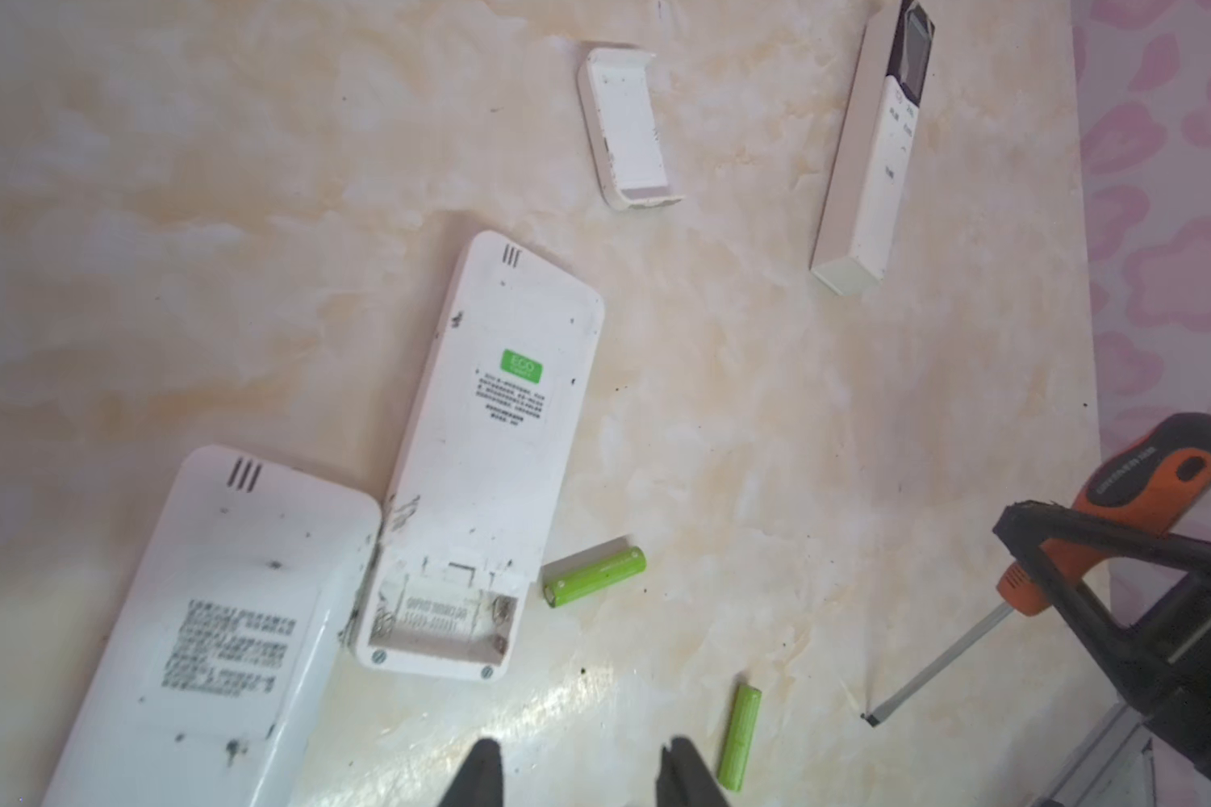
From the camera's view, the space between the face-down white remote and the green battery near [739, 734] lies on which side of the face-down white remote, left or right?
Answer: right
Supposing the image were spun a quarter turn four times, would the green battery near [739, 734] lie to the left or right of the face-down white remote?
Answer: right
